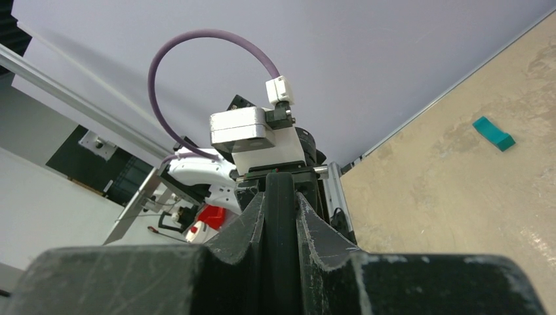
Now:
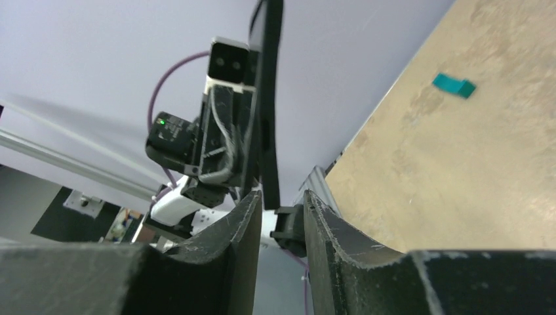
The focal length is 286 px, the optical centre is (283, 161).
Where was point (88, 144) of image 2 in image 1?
[115, 94]
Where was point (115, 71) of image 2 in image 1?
[157, 30]
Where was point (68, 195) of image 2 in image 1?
[84, 134]
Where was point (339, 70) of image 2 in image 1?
[381, 79]
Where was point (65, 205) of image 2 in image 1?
[80, 143]
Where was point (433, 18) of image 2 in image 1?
[489, 49]
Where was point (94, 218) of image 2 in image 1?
[106, 160]
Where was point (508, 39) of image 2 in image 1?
out of view
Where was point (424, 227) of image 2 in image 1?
hidden
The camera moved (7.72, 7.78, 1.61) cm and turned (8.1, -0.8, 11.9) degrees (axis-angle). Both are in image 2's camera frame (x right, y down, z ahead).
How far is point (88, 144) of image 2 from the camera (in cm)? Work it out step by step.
Same point in image 1: (115, 94)
Lens distortion: small
Without the rotation = (115, 94) rotated by (-8.1, 0.8, -11.9) degrees = (117, 170)
Disparity in x = 117 - 88 = 29 px
Pixels from centre = 117 - 283 = -166 px
Depth = (focal length * move right - pixels from centre * move ahead) / disparity = (286 * 7.72 - (-166) * 1.61) / 29 = (2207.92 - (-267.26)) / 29 = 2475.18 / 29 = 85.4 cm
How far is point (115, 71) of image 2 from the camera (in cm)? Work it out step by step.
Same point in image 1: (157, 30)
Lens distortion: small
Without the rotation = (157, 30) rotated by (-8.1, 0.8, -11.9) degrees = (148, 103)
Disparity in x = 148 - 115 = 33 px
Pixels from centre = 148 - 283 = -135 px
Depth = (focal length * move right - pixels from centre * move ahead) / disparity = (286 * 7.72 - (-135) * 1.61) / 33 = (2207.92 - (-217.35)) / 33 = 2425.27 / 33 = 73.5 cm
